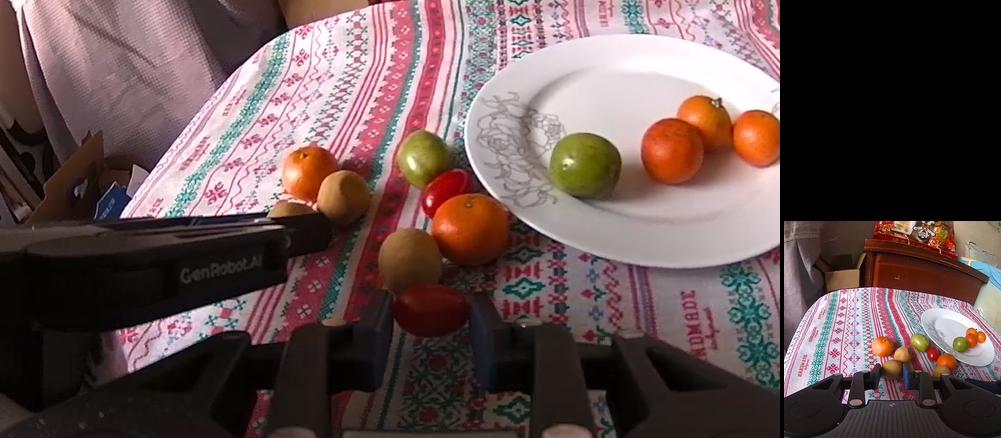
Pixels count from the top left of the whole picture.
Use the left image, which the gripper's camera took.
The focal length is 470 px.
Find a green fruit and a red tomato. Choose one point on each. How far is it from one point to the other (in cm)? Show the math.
Green fruit: pixel (585, 165), depth ~ 19.9 cm
Red tomato: pixel (430, 309), depth ~ 13.5 cm
Offset across the image ~ 8.3 cm
Depth offset = 19.9 - 13.5 = 6.4 cm
Distance = sqrt(offset across the image**2 + depth offset**2) = sqrt(8.3**2 + 6.4**2) = 10.5 cm
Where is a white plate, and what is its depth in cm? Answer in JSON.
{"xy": [749, 222], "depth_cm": 17.3}
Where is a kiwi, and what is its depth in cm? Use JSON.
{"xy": [409, 260], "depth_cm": 18.3}
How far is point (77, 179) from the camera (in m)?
0.447
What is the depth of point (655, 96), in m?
0.263
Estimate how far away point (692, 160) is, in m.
0.190
